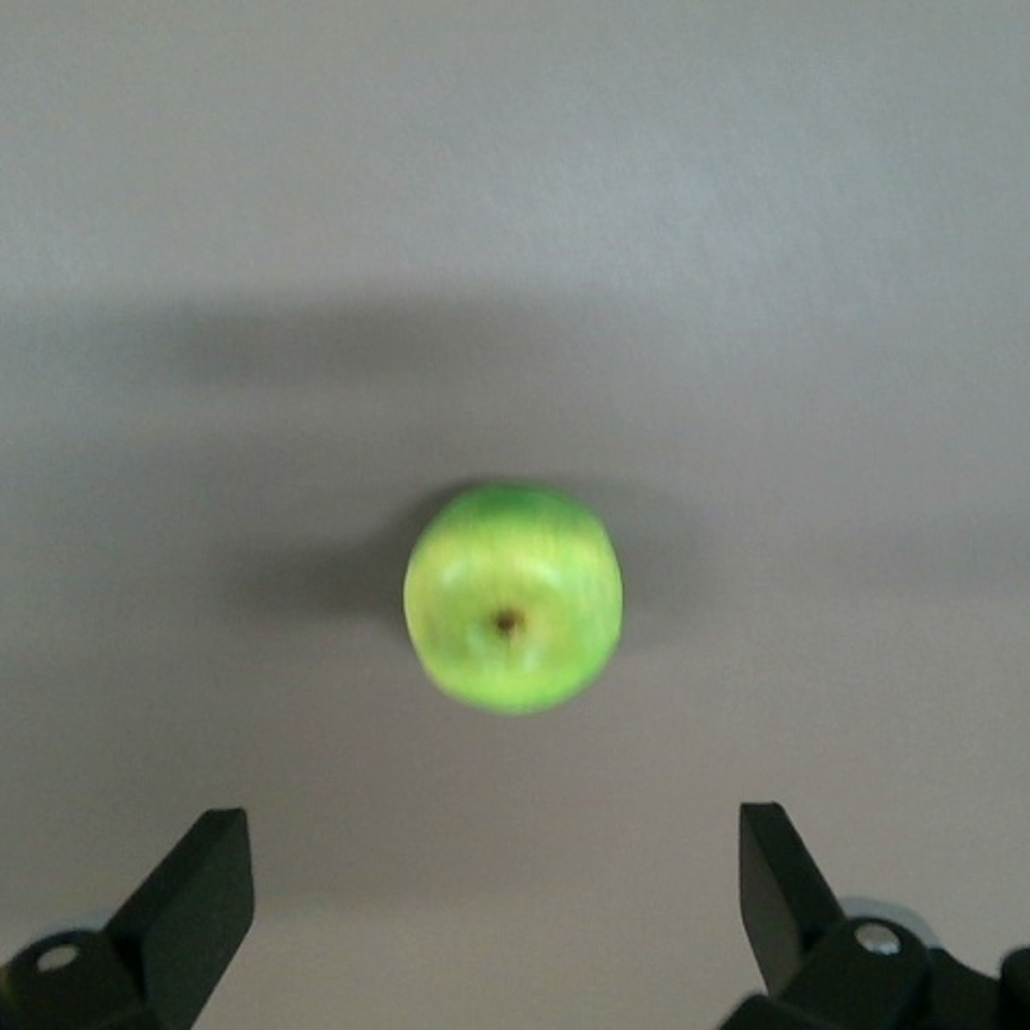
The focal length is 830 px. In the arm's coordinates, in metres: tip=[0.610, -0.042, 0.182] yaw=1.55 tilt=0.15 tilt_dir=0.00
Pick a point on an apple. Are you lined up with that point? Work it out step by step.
Apple: pixel (513, 574)
Going straight down, the gripper lands at: (513, 601)
Error right in the picture ~ 0.000 m
Error up in the picture ~ 0.009 m
Picture right, in the arm's axes = (cos(yaw), sin(yaw)) = (cos(1.55), sin(1.55)) = (0.021, 1.000)
Picture up, in the arm's axes = (-sin(yaw), cos(yaw)) = (-1.000, 0.021)
Move = error right * picture right + error up * picture up = 0.000 * (0.021, 1.000) + 0.009 * (-1.000, 0.021) = (-0.009, 0.000) m
Goal = tip + move = (0.610, -0.042) + (-0.009, 0.000) = (0.601, -0.042) m
Length of the move = sqrt((-0.009)**2 + 0.000**2) = 0.009 m
Lined up (within 0.02 m)? 0.009 < 0.02, so yes
